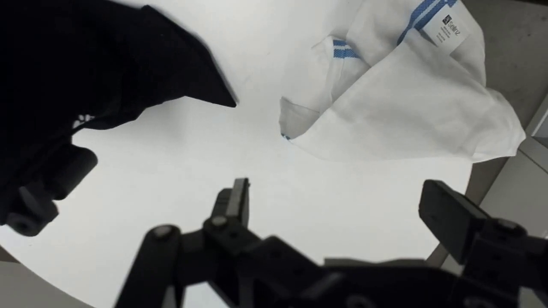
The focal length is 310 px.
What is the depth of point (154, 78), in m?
0.413
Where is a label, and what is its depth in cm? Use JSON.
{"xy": [446, 30], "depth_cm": 38.7}
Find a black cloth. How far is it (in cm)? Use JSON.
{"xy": [99, 59], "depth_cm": 36.0}
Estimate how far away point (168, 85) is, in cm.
42.1
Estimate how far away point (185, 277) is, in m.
0.110
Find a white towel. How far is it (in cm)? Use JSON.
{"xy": [417, 110], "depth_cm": 36.9}
